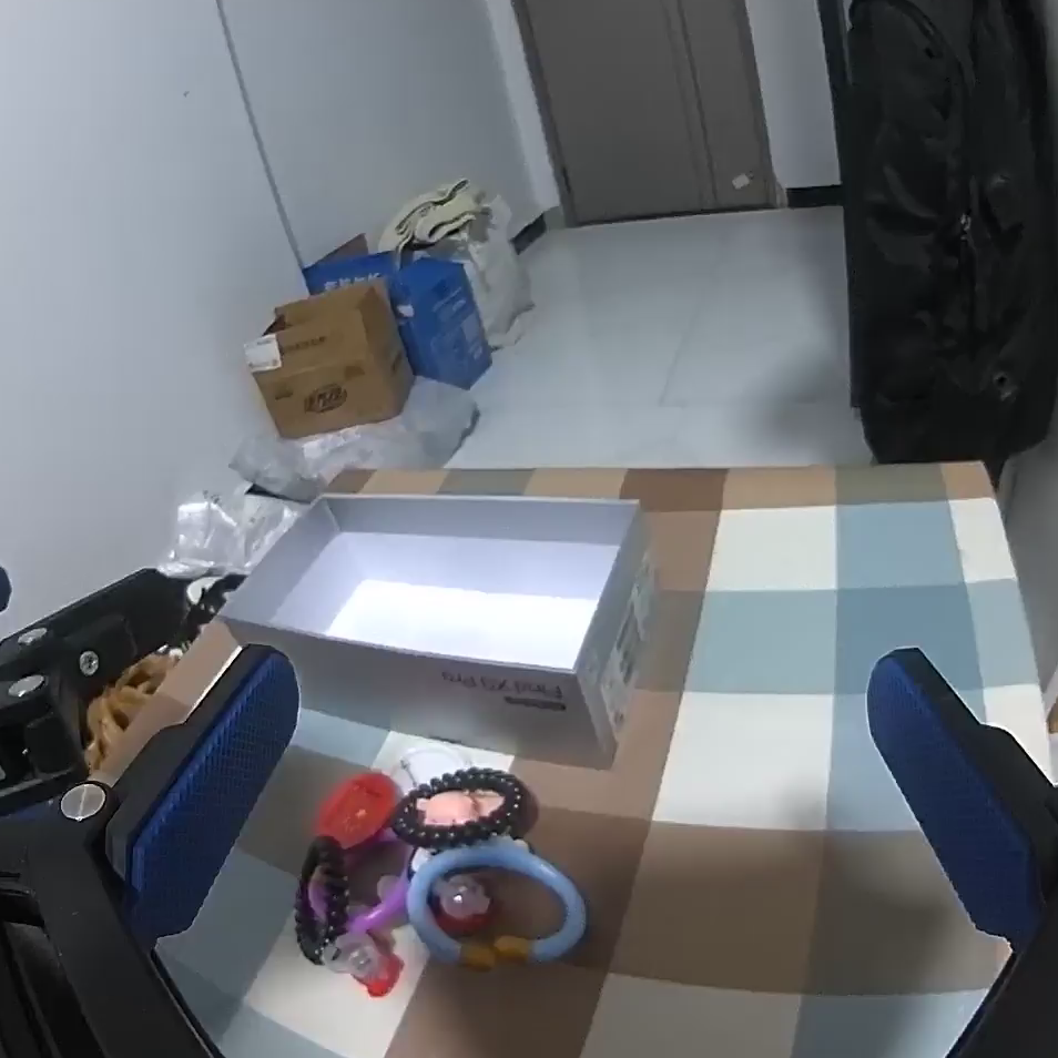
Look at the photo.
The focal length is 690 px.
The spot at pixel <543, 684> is 2.1 in above the table.
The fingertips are 5.4 in off the table.
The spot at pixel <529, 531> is 1.6 in above the table.
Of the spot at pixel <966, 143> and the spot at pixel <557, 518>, the spot at pixel <557, 518> is lower.
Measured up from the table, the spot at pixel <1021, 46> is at 9.0 in.
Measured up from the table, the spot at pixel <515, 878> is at 0.0 in.
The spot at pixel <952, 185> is 5.2 in above the table.
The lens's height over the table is 9.3 in.
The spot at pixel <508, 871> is 0.0 in above the table.
